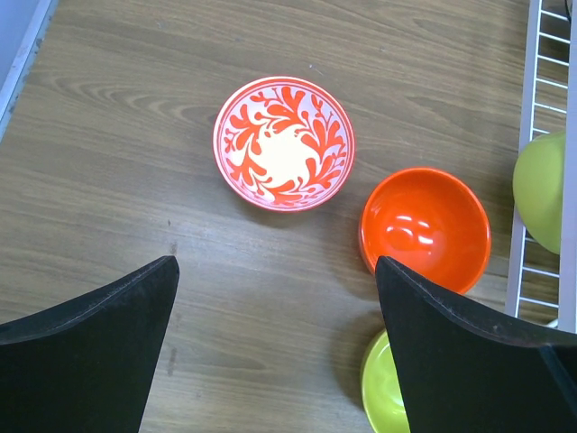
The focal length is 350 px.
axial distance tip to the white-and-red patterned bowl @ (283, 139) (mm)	186
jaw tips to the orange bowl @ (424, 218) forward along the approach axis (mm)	124
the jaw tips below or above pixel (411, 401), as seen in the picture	above
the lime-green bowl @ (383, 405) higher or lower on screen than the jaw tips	lower
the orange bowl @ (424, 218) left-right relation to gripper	right
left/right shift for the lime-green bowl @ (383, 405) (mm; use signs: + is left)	-87
